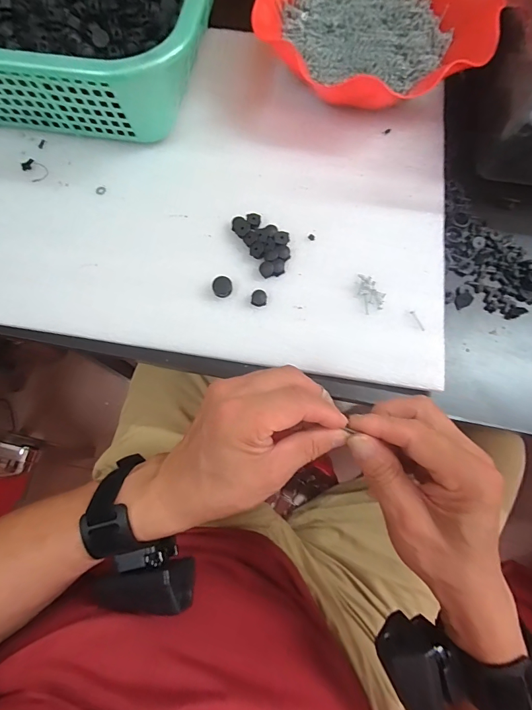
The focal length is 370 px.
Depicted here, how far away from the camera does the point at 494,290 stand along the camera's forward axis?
0.343 metres

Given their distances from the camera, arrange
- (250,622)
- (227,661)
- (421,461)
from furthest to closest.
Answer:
(250,622) → (227,661) → (421,461)

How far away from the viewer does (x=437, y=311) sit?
323mm

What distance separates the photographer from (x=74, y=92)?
0.941 feet

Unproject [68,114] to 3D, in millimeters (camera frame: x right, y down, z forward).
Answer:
(-181, -220, 318)

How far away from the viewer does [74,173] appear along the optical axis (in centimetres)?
34.7

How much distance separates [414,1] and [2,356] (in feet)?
3.466

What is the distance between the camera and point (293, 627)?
0.314 meters

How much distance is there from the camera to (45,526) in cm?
26.9

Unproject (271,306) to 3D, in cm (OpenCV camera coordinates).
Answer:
(0.4, -4.3, 32.2)

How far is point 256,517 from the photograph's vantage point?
1.421ft

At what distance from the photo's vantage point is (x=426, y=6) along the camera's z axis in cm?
37.4

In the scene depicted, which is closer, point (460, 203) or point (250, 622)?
point (250, 622)

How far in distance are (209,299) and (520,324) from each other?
27.3 centimetres

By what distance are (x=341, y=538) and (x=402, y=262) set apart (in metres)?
0.325

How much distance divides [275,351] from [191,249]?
4.75 inches

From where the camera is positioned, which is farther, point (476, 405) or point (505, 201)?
point (505, 201)

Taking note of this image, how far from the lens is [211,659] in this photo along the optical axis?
0.824 feet

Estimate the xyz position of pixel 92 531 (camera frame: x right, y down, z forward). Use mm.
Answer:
(-116, 116, 250)

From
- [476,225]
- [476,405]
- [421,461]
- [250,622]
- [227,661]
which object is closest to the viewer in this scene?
[421,461]

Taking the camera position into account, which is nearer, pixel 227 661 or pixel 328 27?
pixel 227 661

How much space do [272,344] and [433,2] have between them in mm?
400

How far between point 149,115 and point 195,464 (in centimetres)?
30.2
